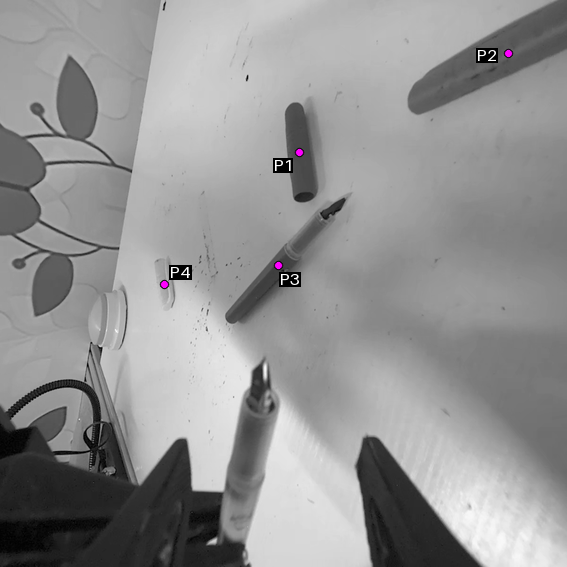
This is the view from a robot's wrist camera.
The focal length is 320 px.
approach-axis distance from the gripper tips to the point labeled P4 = 25 cm
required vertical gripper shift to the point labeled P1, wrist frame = 6 cm up
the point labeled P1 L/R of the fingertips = right
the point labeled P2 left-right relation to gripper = right
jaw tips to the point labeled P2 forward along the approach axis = 7 cm
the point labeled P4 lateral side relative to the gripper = left
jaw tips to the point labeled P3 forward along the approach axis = 11 cm
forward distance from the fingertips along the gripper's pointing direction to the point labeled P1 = 14 cm
